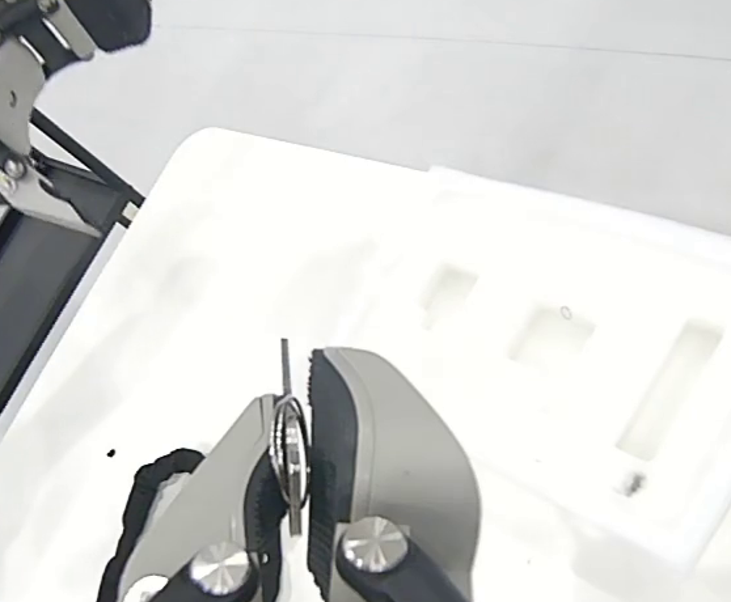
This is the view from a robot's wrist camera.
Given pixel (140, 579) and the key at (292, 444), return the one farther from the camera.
The key at (292, 444).

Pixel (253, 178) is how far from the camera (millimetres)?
716 mm.

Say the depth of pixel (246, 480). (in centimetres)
10 cm.

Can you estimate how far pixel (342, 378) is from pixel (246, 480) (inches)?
1 in.

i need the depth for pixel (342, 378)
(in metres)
0.11 m.

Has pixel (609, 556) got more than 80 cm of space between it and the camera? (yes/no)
No.

